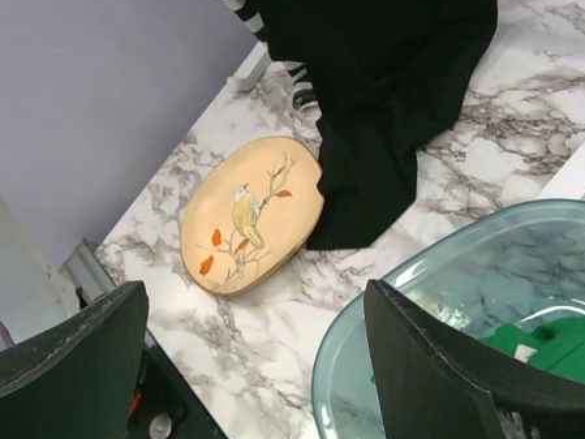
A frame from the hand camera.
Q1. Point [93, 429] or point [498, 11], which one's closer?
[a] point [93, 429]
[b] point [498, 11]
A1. [a]

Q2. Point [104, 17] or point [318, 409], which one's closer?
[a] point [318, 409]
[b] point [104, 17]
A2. [a]

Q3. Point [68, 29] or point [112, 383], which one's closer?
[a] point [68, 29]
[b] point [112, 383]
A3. [b]

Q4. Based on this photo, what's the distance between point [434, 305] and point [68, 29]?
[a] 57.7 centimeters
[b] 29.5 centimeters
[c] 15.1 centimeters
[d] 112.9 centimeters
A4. [a]

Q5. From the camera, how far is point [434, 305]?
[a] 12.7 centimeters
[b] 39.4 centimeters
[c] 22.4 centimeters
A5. [b]

